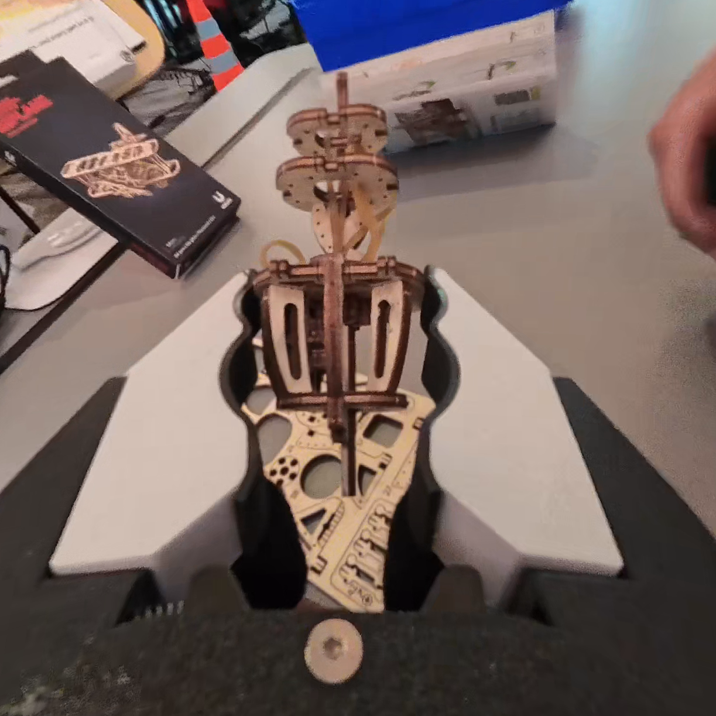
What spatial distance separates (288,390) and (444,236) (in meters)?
0.23

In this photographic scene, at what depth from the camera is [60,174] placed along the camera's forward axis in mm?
328

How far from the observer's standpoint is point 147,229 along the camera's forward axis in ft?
1.14

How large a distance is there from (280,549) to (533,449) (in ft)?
0.45

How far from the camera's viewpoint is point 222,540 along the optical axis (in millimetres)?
70

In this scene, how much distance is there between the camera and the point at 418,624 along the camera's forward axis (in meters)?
0.06

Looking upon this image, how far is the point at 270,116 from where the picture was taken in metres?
0.57

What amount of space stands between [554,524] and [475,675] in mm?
26

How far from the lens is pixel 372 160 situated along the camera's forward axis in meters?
0.12

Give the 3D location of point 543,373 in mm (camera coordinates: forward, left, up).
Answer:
(97, -37, -3)

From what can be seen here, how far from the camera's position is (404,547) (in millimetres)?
180

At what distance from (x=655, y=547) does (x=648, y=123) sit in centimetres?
34.6

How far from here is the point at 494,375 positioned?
9.6 cm

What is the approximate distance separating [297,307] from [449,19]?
1.683 feet

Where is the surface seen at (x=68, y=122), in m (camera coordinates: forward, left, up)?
(0.343, 0.223, 0.183)

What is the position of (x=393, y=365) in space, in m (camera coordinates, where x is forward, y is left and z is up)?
(0.109, -0.008, -0.001)

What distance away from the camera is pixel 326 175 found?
0.409 ft

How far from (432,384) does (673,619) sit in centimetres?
6.1
